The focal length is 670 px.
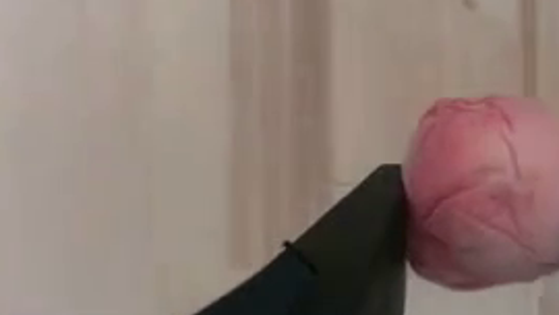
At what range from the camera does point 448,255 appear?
8.5 cm

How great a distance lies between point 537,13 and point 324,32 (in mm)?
49

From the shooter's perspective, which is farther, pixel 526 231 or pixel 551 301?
pixel 551 301

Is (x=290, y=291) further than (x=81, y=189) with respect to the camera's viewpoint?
No

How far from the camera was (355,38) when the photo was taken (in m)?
0.15

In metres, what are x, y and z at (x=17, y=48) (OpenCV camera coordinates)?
(-0.063, -0.028, 0.180)

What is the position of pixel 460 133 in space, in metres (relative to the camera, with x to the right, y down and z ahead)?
(0.023, -0.003, 0.085)

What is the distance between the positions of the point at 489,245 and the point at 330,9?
8.5 centimetres

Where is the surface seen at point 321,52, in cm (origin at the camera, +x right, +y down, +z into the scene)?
(1.0, -2.4, 15.5)

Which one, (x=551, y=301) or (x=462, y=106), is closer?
(x=462, y=106)

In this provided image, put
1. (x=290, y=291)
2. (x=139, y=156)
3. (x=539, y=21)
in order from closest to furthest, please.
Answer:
(x=290, y=291)
(x=539, y=21)
(x=139, y=156)

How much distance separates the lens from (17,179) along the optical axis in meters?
0.19

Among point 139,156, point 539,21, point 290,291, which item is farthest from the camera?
point 139,156

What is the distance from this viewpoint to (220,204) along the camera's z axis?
6.69 inches

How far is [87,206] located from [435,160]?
11.7 cm

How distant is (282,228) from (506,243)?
0.09 m

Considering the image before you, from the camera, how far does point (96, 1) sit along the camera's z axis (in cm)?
17.1

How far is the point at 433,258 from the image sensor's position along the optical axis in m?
0.09

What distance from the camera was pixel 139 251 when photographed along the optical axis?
0.18 m

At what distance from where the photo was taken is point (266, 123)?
16.3 centimetres

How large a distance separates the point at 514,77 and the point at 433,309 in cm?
5.7

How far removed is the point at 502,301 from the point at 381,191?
7.5cm

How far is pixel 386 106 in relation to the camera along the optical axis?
0.501 ft
